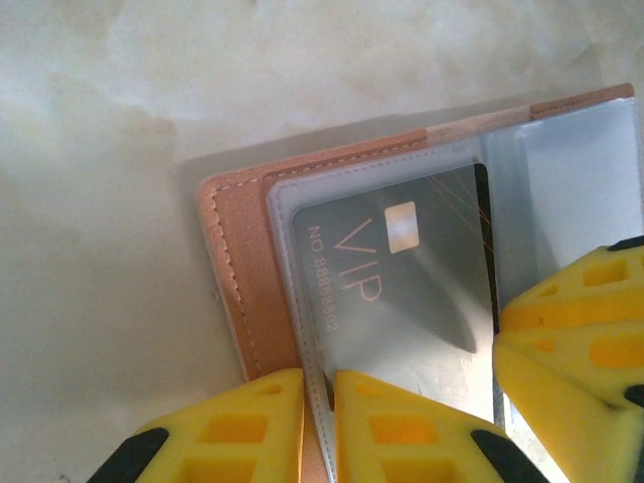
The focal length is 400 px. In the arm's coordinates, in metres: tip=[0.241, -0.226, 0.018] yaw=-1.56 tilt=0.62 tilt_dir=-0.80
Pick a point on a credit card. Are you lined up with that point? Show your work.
Credit card: pixel (401, 302)
Where the gripper would land if lowered vertically: (318, 389)
Gap right in the picture ≈ 0.021 m
Gap up in the picture ≈ 0.020 m
Picture right, in the arm's axes = (cos(yaw), sin(yaw)) = (cos(-1.56), sin(-1.56)) = (0.011, -1.000)
Picture up, in the arm's axes = (-sin(yaw), cos(yaw)) = (1.000, 0.011)
Move = gap right × picture right + gap up × picture up = 0.021 × (0.011, -1.000) + 0.020 × (1.000, 0.011) = (0.020, -0.021) m
Goal = tip + move = (0.241, -0.226) + (0.020, -0.021) = (0.261, -0.247) m
Length of the move = √(0.020² + (-0.021)²) = 0.029 m
Lined up (within 0.02 m)? 0.029 ≥ 0.02, so no
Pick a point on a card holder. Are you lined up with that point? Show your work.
Card holder: pixel (242, 282)
Where the gripper would land if lowered vertically: (318, 389)
Gap right in the picture ≈ -0.018 m
Gap up in the picture ≈ 0.026 m
Picture right, in the arm's axes = (cos(yaw), sin(yaw)) = (cos(-1.56), sin(-1.56)) = (0.011, -1.000)
Picture up, in the arm's axes = (-sin(yaw), cos(yaw)) = (1.000, 0.011)
Move = gap right × picture right + gap up × picture up = -0.018 × (0.011, -1.000) + 0.026 × (1.000, 0.011) = (0.026, 0.018) m
Goal = tip + move = (0.241, -0.226) + (0.026, 0.018) = (0.267, -0.208) m
Length of the move = √(0.026² + 0.018²) = 0.032 m
Lined up (within 0.02 m)? 0.032 ≥ 0.02, so no
